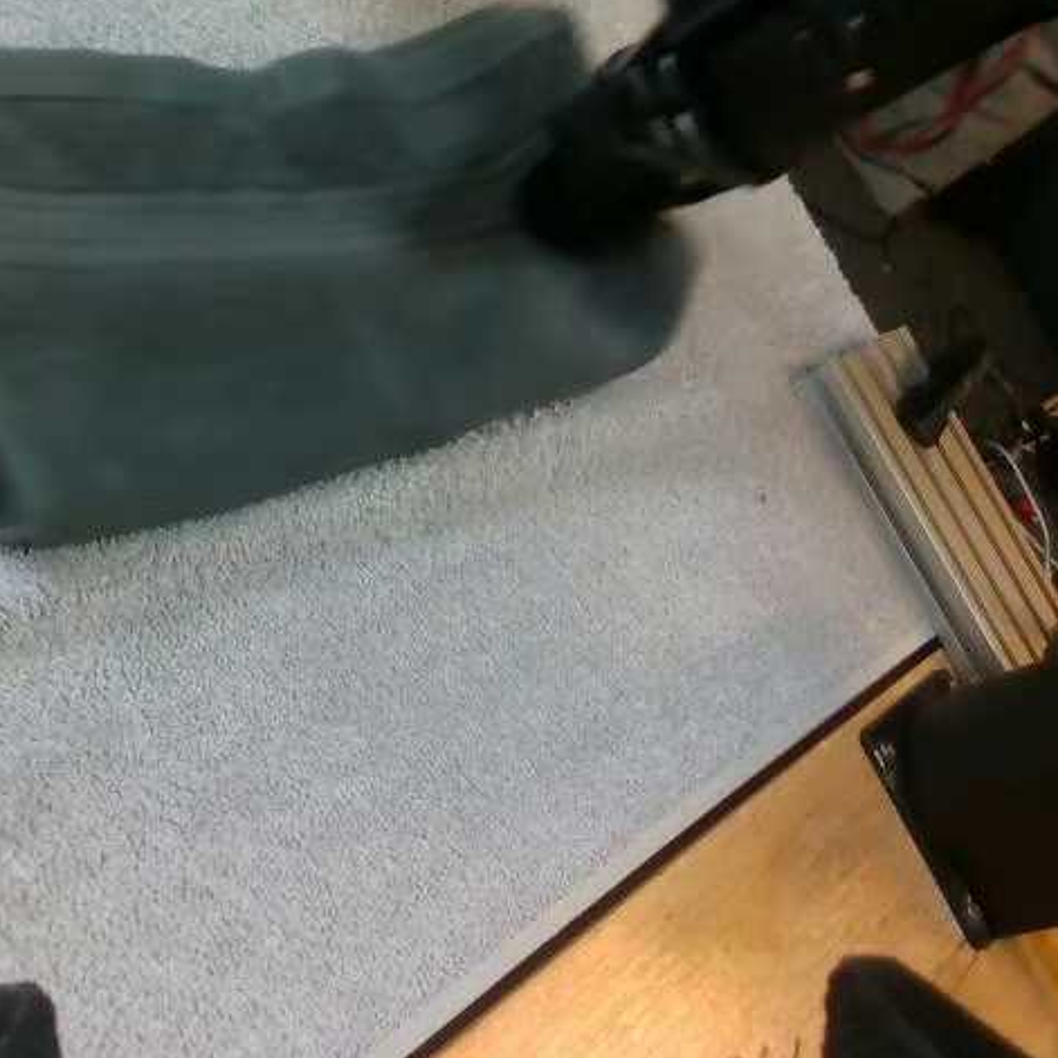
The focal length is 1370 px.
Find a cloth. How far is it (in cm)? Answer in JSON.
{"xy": [180, 288], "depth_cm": 37.4}
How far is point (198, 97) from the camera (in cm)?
40.2
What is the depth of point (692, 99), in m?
0.382
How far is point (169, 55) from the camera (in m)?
0.406
